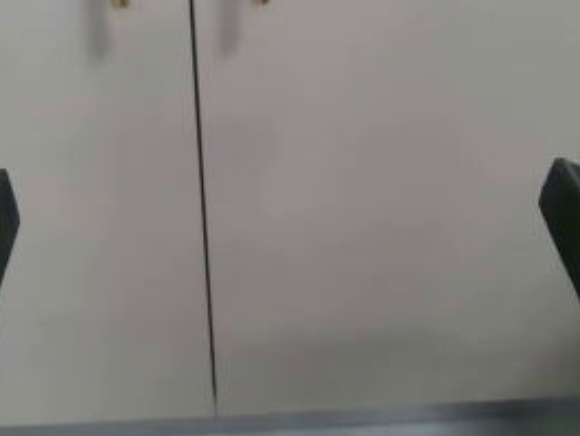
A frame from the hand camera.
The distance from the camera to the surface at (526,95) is 514mm.
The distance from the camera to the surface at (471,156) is 546mm.
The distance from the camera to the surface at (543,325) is 711mm.
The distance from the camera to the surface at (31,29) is 424mm.
